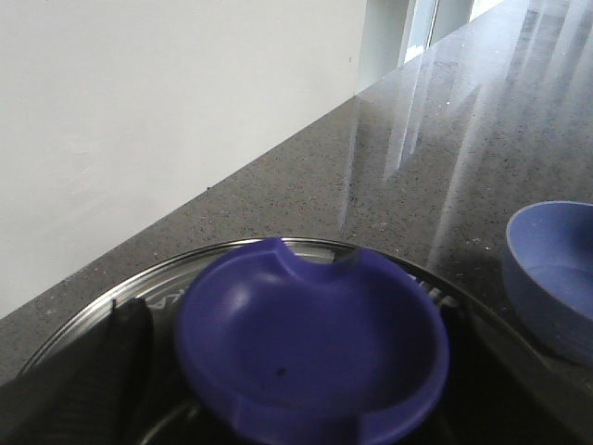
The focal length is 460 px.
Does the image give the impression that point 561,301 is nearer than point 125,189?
Yes

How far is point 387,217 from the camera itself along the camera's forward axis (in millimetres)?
472

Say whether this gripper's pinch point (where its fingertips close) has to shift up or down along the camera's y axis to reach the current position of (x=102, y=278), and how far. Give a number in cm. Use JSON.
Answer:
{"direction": "down", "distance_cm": 2.7}

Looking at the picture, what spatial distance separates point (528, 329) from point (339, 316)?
279 mm

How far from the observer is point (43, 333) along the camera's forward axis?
32.8 cm

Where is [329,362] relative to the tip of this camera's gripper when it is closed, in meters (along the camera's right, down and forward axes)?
(0.007, 0.001, -0.017)

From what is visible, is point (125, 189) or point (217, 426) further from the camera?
point (125, 189)

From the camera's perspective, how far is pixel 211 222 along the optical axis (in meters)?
0.441

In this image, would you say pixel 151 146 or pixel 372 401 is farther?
pixel 151 146

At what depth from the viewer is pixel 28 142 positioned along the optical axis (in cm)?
30.6

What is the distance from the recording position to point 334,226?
453 mm

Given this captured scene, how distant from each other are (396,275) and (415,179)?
0.445m

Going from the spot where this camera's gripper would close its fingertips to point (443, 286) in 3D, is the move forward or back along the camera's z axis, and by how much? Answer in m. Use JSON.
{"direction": "forward", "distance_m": 0.069}

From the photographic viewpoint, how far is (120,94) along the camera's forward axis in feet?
1.156

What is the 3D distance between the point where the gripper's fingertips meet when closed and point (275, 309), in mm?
12

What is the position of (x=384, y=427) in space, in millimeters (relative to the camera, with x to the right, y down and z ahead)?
(15, 38, 79)

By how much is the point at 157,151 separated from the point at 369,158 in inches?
10.67

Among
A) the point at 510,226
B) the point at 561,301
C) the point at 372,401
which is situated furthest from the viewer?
the point at 510,226

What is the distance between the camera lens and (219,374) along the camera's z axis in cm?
9.2

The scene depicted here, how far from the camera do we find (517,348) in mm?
92

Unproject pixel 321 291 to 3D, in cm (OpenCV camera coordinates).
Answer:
(0.6, 2.2, 11.3)

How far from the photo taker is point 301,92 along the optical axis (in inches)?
22.77

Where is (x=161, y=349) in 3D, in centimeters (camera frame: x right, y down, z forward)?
(-4.6, 5.0, 15.6)

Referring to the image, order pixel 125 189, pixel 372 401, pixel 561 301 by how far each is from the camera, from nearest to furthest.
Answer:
pixel 372 401 < pixel 561 301 < pixel 125 189

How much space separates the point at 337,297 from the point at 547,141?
2.086 ft

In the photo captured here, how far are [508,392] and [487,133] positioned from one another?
2.049ft

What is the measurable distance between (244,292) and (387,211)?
15.16 inches
